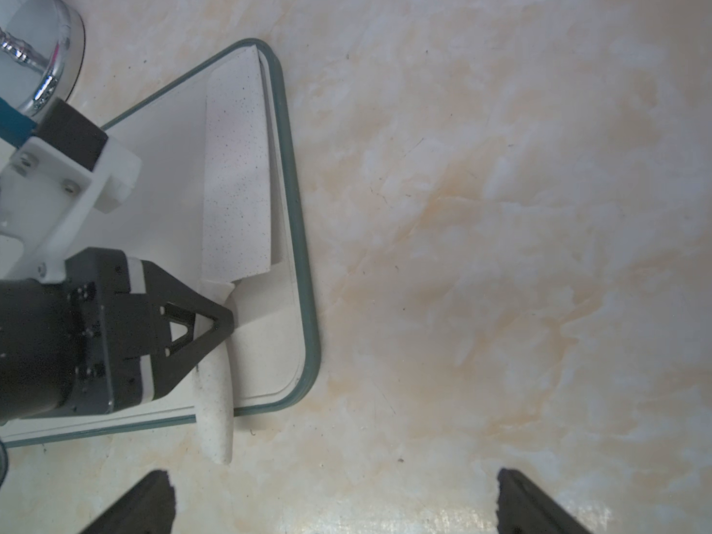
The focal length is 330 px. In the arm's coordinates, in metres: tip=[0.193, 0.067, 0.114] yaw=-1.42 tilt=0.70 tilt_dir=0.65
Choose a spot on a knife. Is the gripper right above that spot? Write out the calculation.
Knife: at (237, 183)
Where the gripper would land: (408, 397)
Offset right in the picture ≈ -0.128 m
Offset up in the picture ≈ 0.141 m
Picture right, in the arm's axes = (cos(yaw), sin(yaw)) = (cos(-1.42), sin(-1.42)) = (0.150, -0.989)
Picture up, in the arm's axes = (-sin(yaw), cos(yaw)) = (0.989, 0.150)
Move = offset right × picture right + offset up × picture up = -0.128 × (0.150, -0.989) + 0.141 × (0.989, 0.150) = (0.120, 0.148) m
New position = tip + move = (0.193, 0.067) + (0.120, 0.148) = (0.313, 0.215) m
Distance to move = √(0.120² + 0.148²) = 0.191 m
Lined up (within 0.02 m)? 0.191 ≥ 0.02, so no
